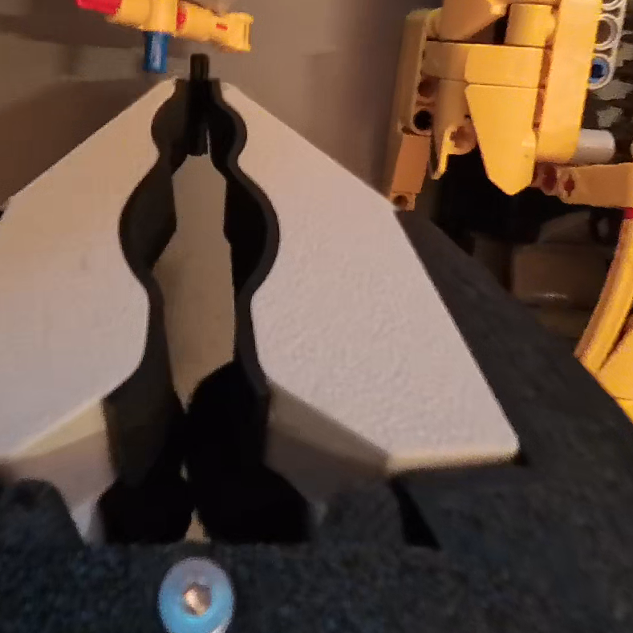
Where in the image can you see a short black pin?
(198, 82)

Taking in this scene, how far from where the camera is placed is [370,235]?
0.093 m

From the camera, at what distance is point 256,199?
97 mm

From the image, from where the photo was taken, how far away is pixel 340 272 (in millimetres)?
88

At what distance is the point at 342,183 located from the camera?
0.331 feet

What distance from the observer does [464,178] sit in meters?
0.177

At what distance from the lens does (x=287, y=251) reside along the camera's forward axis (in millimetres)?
89

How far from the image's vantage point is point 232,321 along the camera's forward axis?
194 mm

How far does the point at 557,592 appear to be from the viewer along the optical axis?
0.065 metres
